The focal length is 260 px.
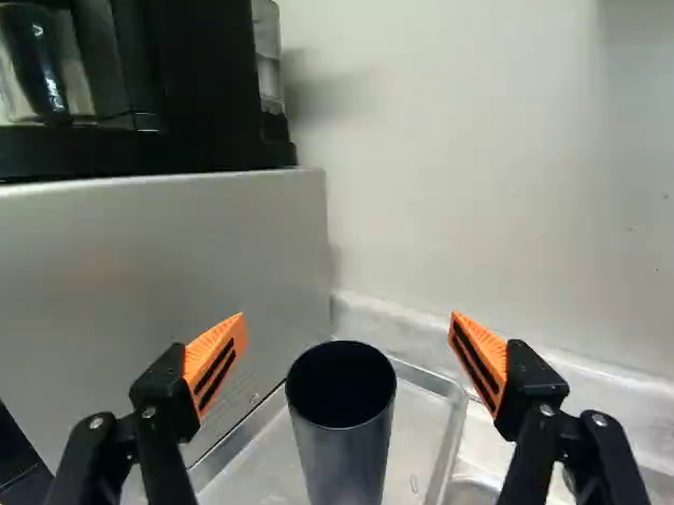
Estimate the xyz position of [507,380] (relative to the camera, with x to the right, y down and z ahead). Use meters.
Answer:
(0.073, 0.055, 0.106)

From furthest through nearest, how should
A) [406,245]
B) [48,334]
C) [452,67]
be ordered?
[406,245] → [452,67] → [48,334]

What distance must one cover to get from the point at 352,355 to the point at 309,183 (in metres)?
0.22

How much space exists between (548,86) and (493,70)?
0.202 ft

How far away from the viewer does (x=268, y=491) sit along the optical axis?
267mm

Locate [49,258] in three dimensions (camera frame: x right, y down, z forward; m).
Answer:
(-0.177, 0.004, 0.159)

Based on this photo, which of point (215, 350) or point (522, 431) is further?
point (215, 350)

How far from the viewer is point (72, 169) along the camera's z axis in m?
0.18

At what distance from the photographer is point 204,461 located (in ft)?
0.91

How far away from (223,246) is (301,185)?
0.429 feet

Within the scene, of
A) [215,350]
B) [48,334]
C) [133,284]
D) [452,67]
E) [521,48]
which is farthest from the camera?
[452,67]

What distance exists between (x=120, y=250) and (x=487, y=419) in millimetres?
454

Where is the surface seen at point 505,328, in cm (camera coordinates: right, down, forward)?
(24.5, 11.0, 36.1)

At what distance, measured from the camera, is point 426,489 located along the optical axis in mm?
260

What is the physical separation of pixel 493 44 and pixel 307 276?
14.23 inches

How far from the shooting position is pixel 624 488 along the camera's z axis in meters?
0.07

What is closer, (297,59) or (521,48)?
(521,48)

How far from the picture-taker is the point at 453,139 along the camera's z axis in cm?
33.7

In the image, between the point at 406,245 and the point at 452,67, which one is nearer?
the point at 452,67

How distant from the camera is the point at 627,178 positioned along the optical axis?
255 millimetres

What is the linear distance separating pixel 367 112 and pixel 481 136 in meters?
0.17

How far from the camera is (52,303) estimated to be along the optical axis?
0.533 feet

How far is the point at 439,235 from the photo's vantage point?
380mm
